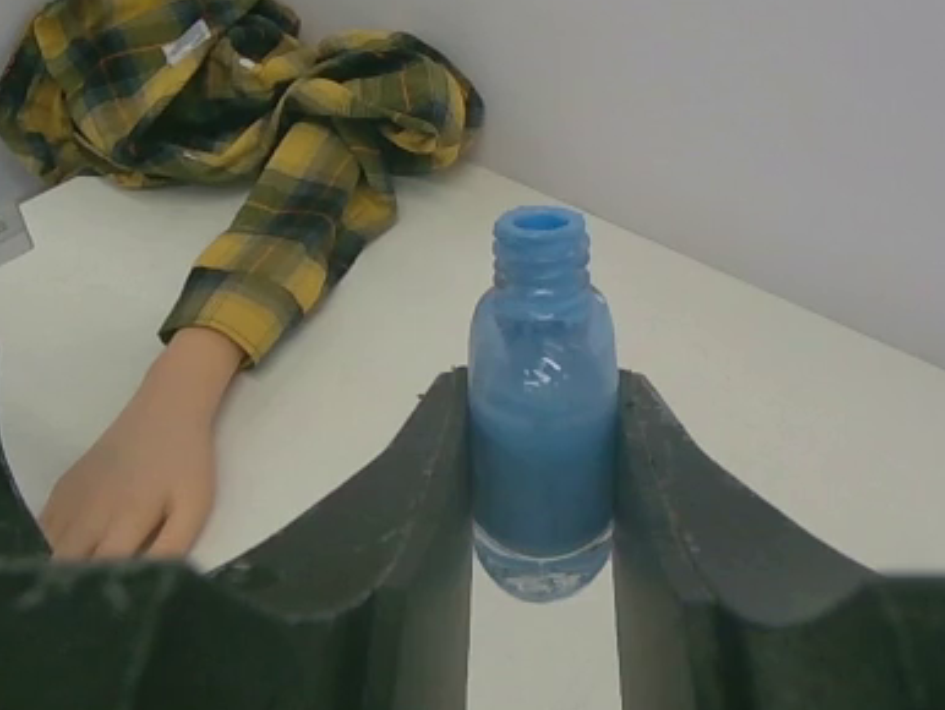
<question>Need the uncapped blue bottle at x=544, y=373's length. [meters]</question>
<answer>About 0.05 meters</answer>
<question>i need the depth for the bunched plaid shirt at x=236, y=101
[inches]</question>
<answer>About 31 inches</answer>
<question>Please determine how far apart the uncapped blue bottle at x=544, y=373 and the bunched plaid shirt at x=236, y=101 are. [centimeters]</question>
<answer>About 75 centimeters</answer>
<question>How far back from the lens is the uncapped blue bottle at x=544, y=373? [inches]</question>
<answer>About 5 inches</answer>
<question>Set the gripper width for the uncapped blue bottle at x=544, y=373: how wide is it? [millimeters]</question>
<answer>About 20 millimeters</answer>
